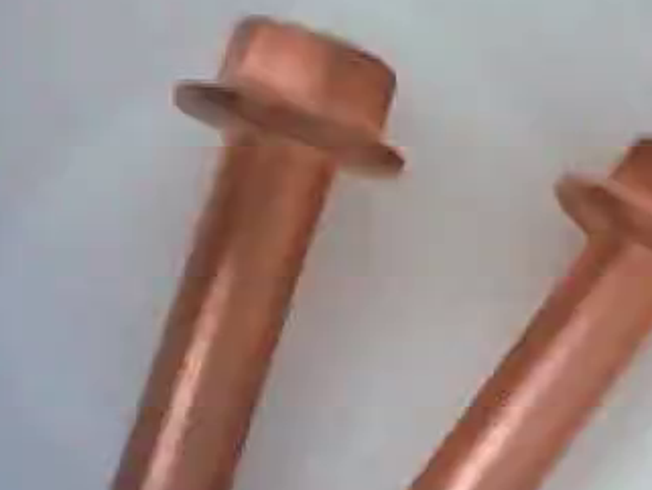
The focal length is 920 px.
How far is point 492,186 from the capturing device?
0.172 metres

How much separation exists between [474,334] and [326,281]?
0.030m

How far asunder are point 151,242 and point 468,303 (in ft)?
0.209

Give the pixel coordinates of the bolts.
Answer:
(250,362)

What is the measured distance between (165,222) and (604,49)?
0.292ft

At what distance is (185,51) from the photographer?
0.184 metres

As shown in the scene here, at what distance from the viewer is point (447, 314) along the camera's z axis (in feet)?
0.574

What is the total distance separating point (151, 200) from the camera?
186 mm

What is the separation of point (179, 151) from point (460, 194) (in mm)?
55

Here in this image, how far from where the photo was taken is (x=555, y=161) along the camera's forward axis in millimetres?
170

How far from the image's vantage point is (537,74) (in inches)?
6.71

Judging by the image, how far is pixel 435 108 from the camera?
0.572 ft

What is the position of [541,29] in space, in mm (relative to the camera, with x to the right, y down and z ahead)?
(39, -39, 170)

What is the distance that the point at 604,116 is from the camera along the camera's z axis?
168mm

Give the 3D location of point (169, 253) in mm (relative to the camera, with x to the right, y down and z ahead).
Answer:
(-31, 2, 186)
